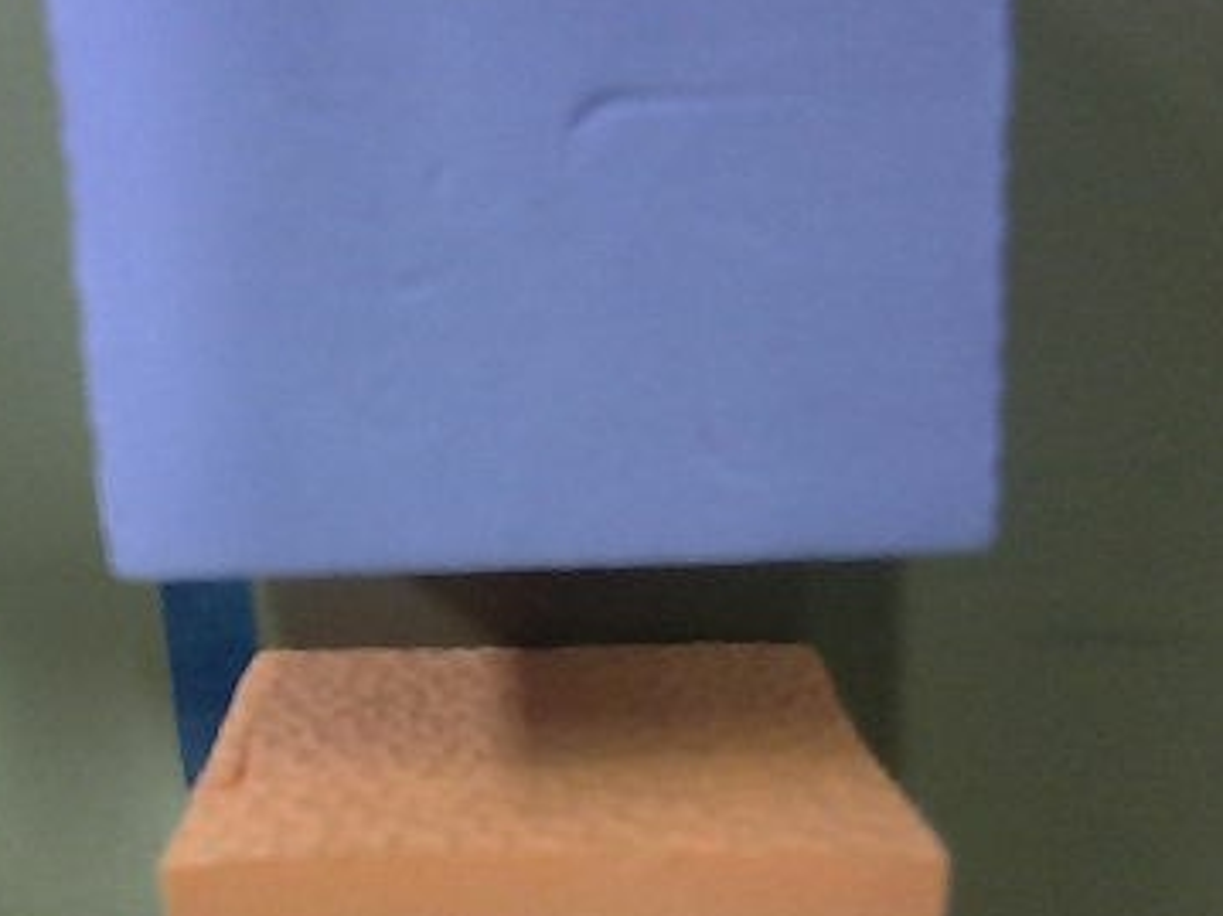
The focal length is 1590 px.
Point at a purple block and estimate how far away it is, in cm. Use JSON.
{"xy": [536, 97], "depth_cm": 9.9}
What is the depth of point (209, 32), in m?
0.099
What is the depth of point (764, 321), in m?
0.102
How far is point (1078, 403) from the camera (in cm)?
16.2
